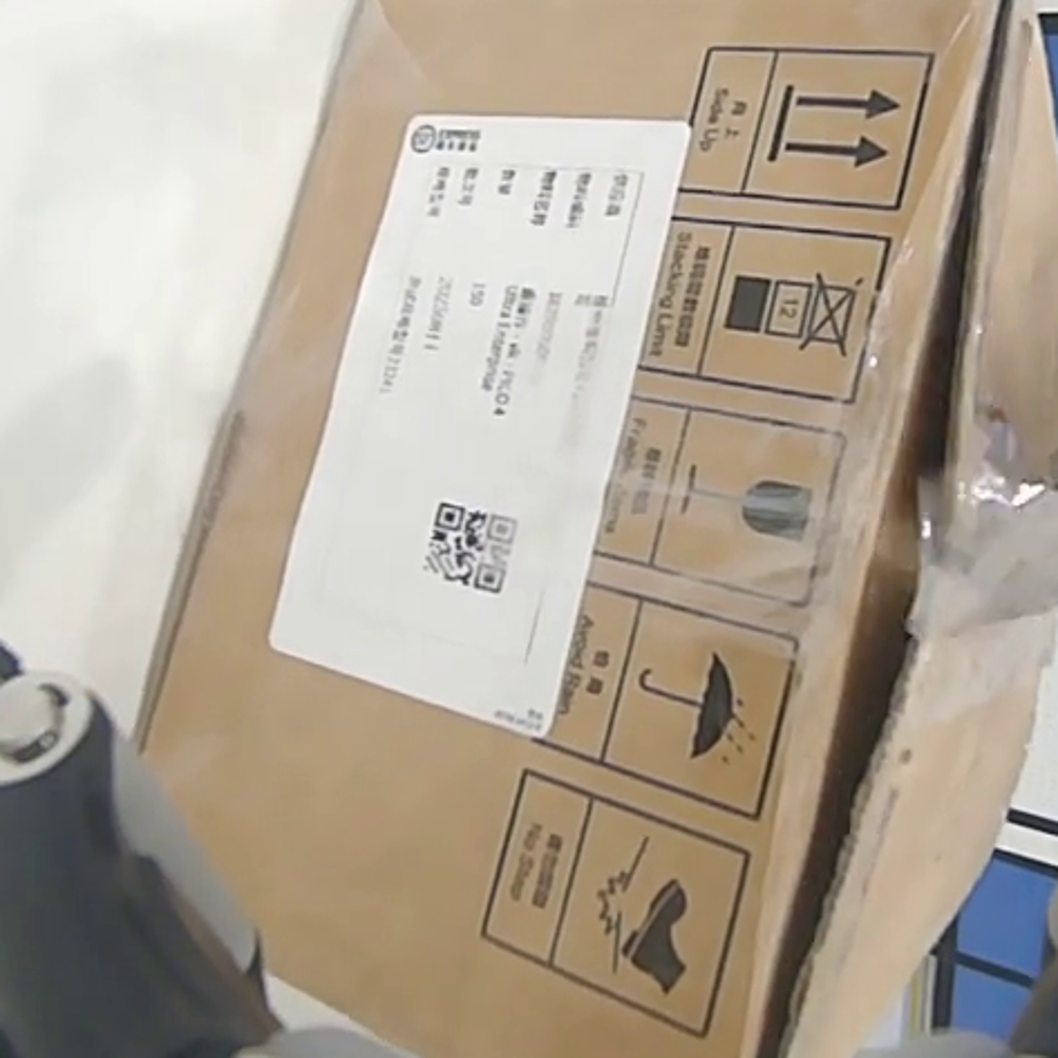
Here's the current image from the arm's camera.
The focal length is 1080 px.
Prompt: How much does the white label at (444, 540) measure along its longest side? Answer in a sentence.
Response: The span of the white label at (444, 540) along its longest direction is 12.6 cm.

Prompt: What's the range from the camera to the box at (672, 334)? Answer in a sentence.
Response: The estimated depth of the box at (672, 334) from the camera is 21.0 cm.

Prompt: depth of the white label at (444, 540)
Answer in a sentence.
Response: The camera is separated from the white label at (444, 540) by 22.2 cm.

